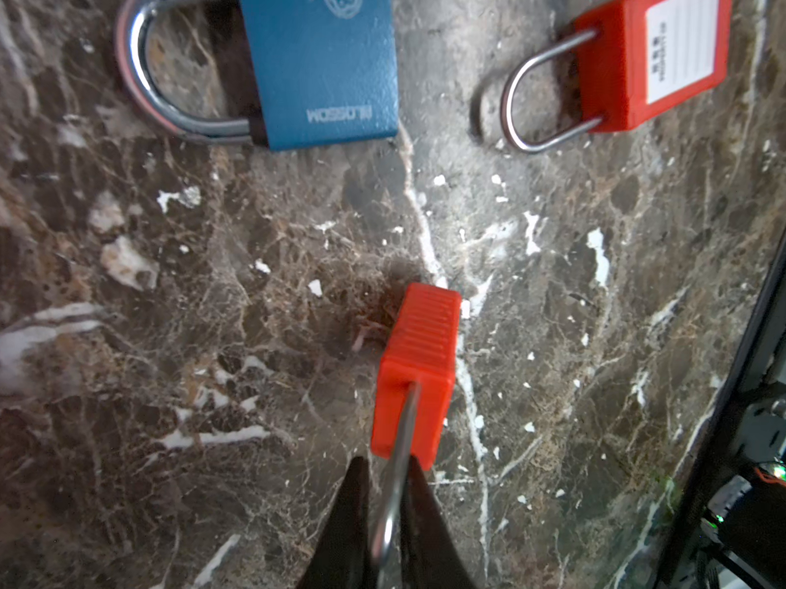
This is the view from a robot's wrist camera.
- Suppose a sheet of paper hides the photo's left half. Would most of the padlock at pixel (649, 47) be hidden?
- No.
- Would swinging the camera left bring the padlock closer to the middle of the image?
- No.
